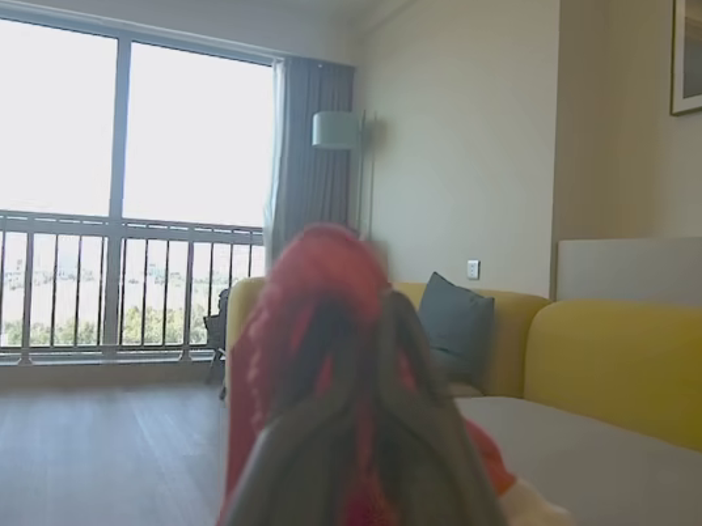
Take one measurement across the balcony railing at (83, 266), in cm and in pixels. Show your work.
Real size ≈ 69.2 cm
Edges: (78, 353), (86, 216)
Size in pixels = √((86 - 78)² + (353 - 216)²) = 137 px
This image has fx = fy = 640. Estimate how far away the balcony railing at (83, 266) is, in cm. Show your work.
Depth = focal length × real size / size in pixels = 640 × 69.2 / 137 = 323.3 cm
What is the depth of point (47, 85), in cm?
316.7
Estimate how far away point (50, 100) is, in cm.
317.1
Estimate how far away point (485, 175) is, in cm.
262.9
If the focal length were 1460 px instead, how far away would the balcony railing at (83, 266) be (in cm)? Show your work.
Depth = focal length × real size / size in pixels = 1460 × 69.2 / 137 = 737.5 cm
